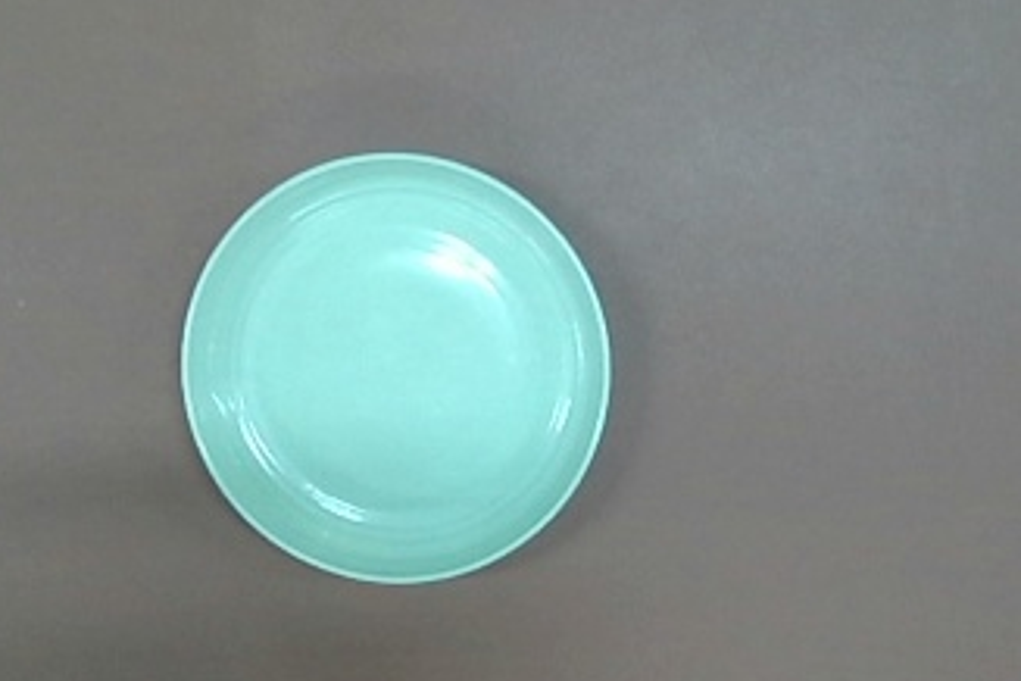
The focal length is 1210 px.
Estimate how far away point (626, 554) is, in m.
0.597
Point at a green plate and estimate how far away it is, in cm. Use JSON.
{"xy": [398, 342], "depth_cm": 57.8}
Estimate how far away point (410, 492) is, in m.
0.589
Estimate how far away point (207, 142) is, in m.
0.567
